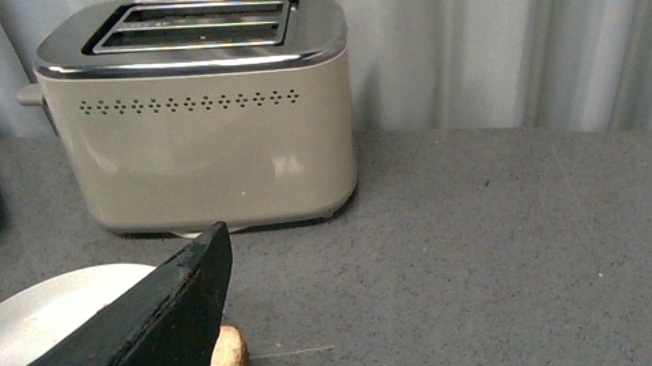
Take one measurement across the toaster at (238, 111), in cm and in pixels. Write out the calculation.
Real size: about 24.1 cm
Edge pixels: (52, 121), (349, 106)
Size in pixels = sqrt((349 - 52)^2 + (121 - 106)^2) = 297 px
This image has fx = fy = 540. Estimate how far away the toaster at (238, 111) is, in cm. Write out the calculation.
Depth = focal length * real size / size in pixels = 540 * 24.1 / 297 = 43.8 cm
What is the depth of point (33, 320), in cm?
40.5
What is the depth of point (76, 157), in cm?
45.0
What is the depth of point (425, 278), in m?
0.46
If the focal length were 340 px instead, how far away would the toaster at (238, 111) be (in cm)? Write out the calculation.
Depth = focal length * real size / size in pixels = 340 * 24.1 / 297 = 27.6 cm
